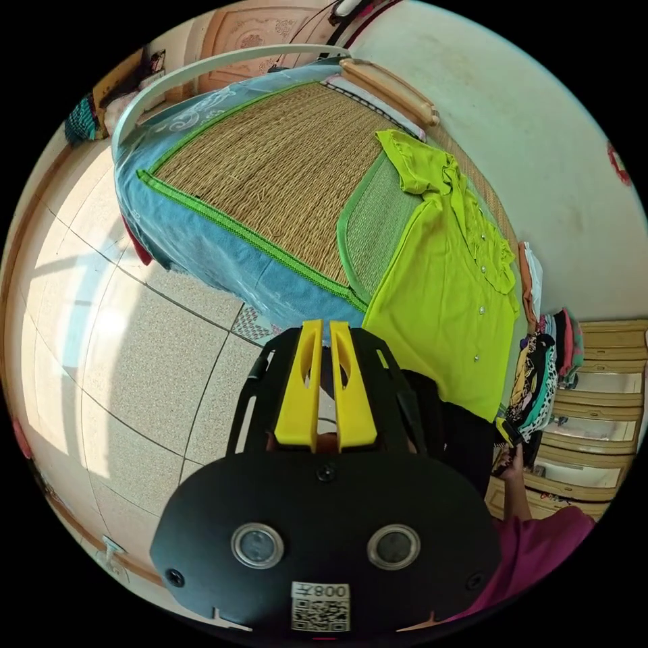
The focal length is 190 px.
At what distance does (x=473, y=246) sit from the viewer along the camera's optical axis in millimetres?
453

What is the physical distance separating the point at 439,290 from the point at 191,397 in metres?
0.951

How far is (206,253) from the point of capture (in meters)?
0.248

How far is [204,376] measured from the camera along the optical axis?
2.246ft

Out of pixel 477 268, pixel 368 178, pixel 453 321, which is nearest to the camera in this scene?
pixel 368 178

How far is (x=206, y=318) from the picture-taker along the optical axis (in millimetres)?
684

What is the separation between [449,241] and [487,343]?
32.8cm

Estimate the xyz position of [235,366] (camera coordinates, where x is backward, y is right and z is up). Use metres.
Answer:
(-0.737, -0.379, -0.154)

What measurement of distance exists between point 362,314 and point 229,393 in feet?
2.345

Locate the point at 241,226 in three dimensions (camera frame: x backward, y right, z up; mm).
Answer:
(-200, -105, 127)

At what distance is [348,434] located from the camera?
0.062 metres

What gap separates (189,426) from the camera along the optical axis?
25.65 inches

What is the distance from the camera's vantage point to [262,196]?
0.210 m

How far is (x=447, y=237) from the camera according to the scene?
0.393 metres

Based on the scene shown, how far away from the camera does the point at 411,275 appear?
0.322m

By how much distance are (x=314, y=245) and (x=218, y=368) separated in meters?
0.693

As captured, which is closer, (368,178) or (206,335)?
(368,178)

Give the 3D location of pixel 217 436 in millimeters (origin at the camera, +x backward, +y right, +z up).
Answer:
(-703, -496, -484)

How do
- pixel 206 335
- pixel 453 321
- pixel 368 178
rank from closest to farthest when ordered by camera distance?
pixel 368 178, pixel 453 321, pixel 206 335

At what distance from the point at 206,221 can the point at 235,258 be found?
0.065 m

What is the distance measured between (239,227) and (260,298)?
0.146m

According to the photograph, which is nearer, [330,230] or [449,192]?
[330,230]

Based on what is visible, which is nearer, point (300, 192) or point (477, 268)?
point (300, 192)
